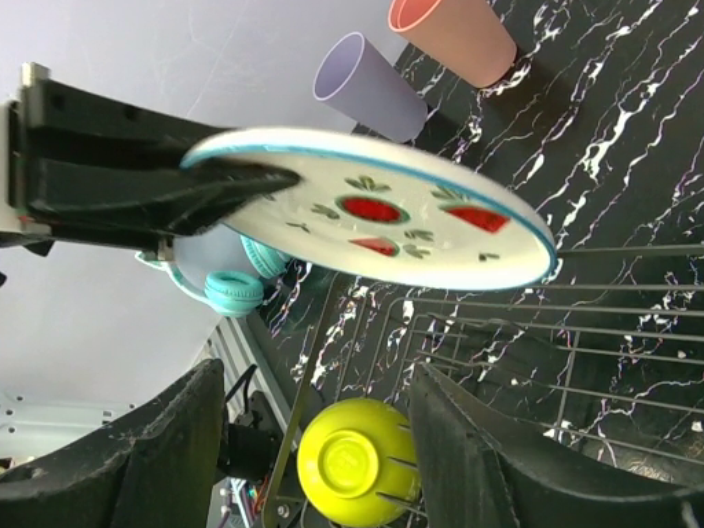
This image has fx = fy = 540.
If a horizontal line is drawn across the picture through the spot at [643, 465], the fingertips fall above it.
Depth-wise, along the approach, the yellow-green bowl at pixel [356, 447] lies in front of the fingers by 103 millimeters.
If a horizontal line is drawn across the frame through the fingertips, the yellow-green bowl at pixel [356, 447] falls below it.
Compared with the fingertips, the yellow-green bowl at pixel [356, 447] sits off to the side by 33 millimeters to the right.
